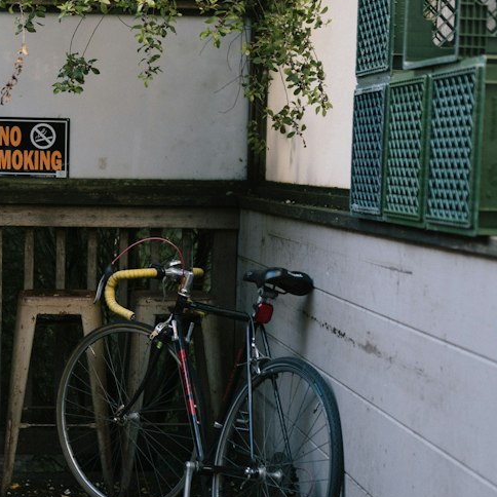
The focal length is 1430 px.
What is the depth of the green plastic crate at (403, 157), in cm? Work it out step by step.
Edges: (409, 71), (402, 222)
True span: about 36.1 cm
Apparent span = sqrt((409 - 402)^2 + (222 - 71)^2) = 151 px
Depth = focal length * true span / apparent span = 1430 * 36.1 / 151 = 341.9 cm
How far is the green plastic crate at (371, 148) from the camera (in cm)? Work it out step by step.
Edges: (370, 82), (365, 216)
True span: about 35.2 cm
Apparent span = sqrt((370 - 365)^2 + (216 - 82)^2) = 134 px
Depth = focal length * true span / apparent span = 1430 * 35.2 / 134 = 375.6 cm
